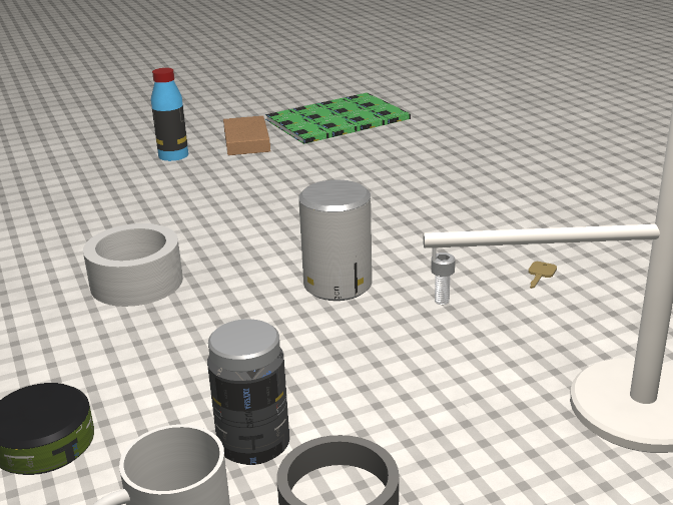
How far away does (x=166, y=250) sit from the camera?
37.59 inches

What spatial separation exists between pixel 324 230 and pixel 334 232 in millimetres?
10

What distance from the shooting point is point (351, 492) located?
693 mm

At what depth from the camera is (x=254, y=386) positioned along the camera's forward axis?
681mm

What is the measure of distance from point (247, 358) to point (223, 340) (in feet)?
0.10

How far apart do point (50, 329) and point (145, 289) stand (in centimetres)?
10.4

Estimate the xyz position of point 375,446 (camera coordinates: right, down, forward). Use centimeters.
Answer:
(3.0, 15.1, 70.3)

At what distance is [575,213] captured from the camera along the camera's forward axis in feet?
3.65

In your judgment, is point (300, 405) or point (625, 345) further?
point (625, 345)

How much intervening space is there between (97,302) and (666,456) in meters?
0.58

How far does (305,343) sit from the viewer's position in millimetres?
877

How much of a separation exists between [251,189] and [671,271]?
2.103 ft

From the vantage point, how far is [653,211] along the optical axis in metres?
1.11

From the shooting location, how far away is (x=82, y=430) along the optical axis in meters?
0.73

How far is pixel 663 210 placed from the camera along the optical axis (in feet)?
2.22

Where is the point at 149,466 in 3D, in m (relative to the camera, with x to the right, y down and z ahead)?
(-0.136, 0.156, 0.653)

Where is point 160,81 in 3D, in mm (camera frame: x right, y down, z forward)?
(-248, -240, 1262)

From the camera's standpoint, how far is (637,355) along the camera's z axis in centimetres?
74.3

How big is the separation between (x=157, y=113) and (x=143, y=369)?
53.6 centimetres
